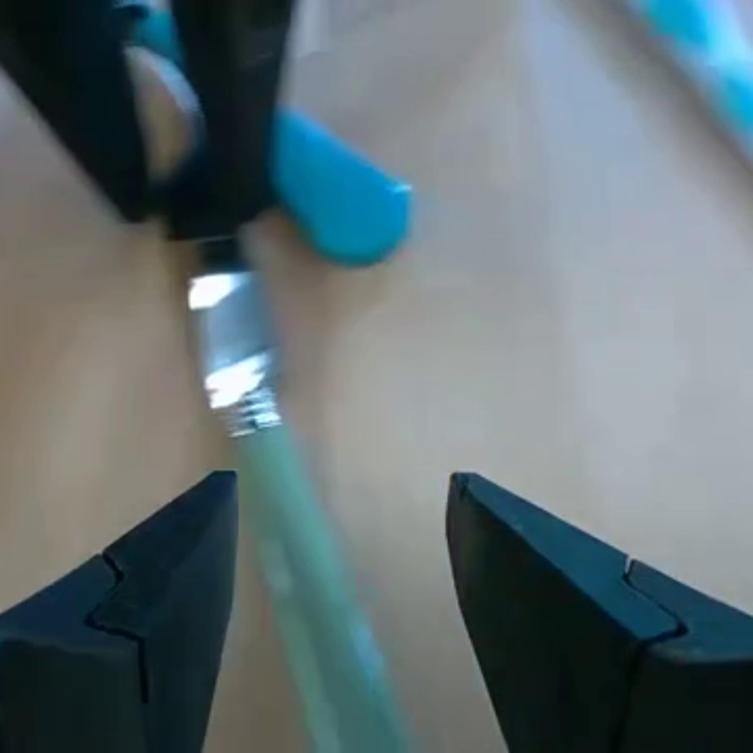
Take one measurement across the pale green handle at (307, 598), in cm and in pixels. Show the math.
Actual size: about 1.4 cm
Edges: (277, 608), (349, 585)
Size in the image = sqrt((349 - 277)^2 + (608 - 585)^2) = 76 px
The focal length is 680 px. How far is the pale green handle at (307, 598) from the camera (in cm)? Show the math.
Distance from the camera = focal length * actual size / size in the image = 680 * 1.4 / 76 = 12.5 cm
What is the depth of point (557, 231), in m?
0.142
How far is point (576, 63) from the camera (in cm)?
15.7
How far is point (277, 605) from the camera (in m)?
0.125
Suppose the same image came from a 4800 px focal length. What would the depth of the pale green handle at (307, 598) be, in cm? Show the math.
Distance from the camera = focal length * actual size / size in the image = 4800 * 1.4 / 76 = 88.4 cm
